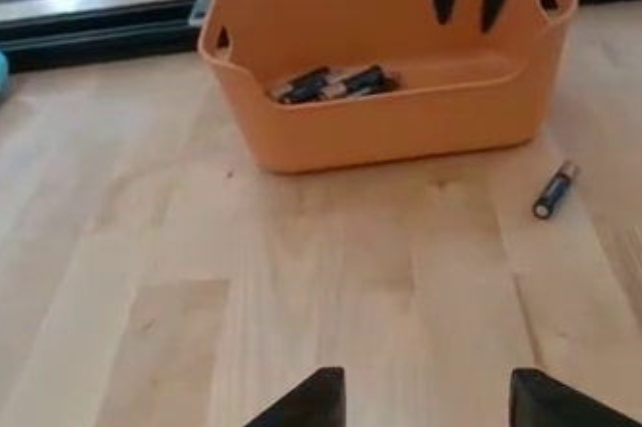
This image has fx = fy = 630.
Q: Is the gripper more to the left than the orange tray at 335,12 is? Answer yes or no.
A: no
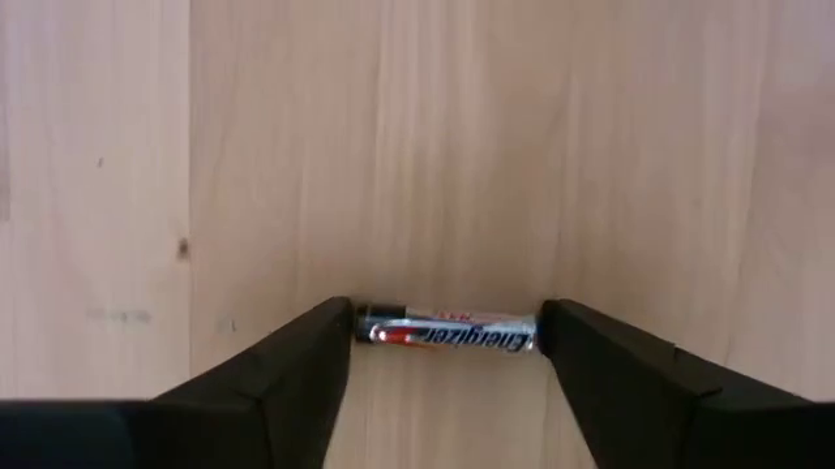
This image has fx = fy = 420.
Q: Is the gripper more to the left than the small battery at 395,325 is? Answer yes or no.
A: no
